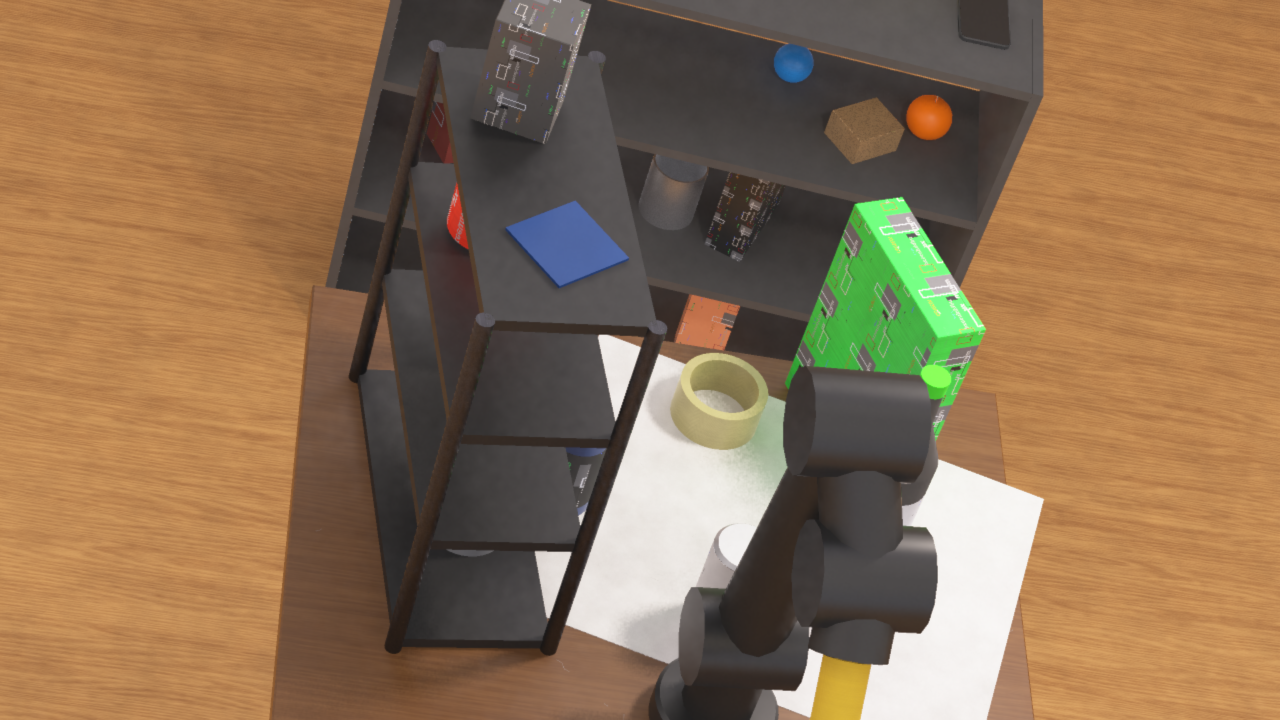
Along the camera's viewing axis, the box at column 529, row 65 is 2.78m out.
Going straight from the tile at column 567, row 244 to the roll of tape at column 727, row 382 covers 0.61m.
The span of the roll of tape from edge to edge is 0.09m.
